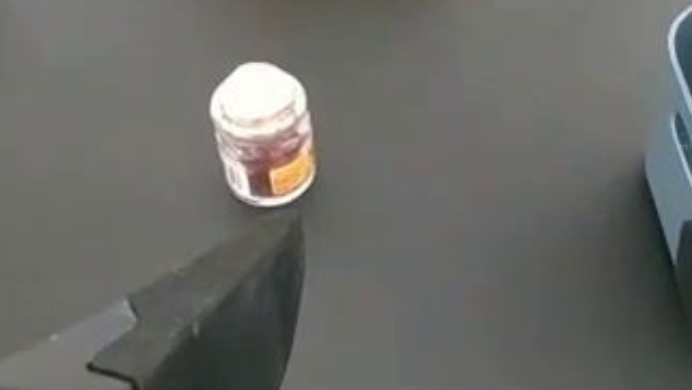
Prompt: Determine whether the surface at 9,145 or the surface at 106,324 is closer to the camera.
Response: The surface at 106,324 is in front.

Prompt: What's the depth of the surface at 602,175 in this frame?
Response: 327 millimetres or so.

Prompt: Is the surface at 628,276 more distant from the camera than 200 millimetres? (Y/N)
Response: Y

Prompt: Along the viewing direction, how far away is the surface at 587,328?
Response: Around 285 millimetres.

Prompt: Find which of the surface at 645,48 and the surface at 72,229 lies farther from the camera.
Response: The surface at 645,48 is further away.

